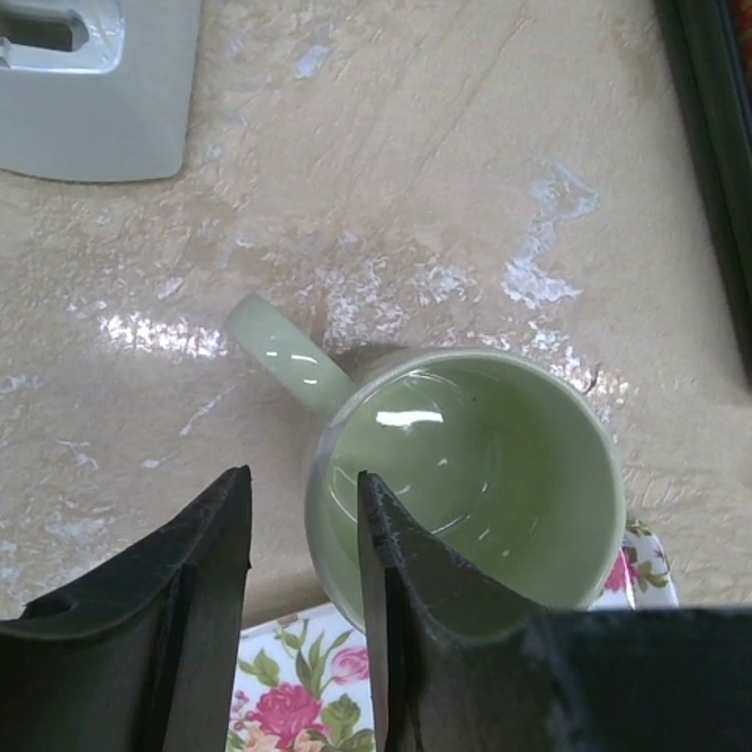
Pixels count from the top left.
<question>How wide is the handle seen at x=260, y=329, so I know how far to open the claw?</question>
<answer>1.4 cm</answer>
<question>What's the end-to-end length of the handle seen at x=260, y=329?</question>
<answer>4.1 cm</answer>
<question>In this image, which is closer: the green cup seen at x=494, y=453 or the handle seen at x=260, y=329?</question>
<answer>the handle</answer>
